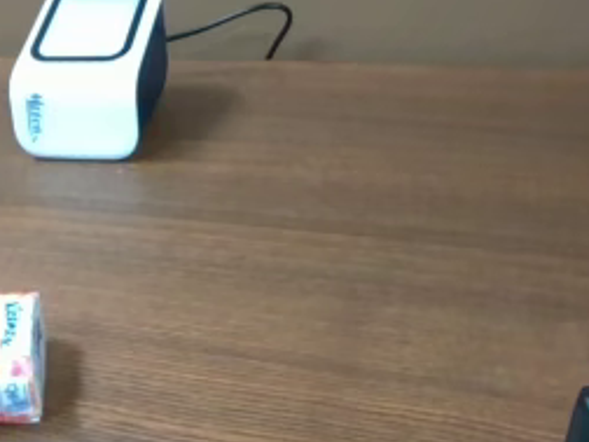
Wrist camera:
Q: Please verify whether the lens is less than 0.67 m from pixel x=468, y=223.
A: yep
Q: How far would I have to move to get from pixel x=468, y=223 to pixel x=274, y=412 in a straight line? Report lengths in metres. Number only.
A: 0.169
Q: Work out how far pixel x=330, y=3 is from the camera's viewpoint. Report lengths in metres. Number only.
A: 0.608
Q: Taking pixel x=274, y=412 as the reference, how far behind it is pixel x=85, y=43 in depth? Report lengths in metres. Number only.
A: 0.170
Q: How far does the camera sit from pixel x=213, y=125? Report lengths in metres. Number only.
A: 0.539
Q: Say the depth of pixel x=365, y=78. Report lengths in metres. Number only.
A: 0.593
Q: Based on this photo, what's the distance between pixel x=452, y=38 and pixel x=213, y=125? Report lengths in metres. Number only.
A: 0.211
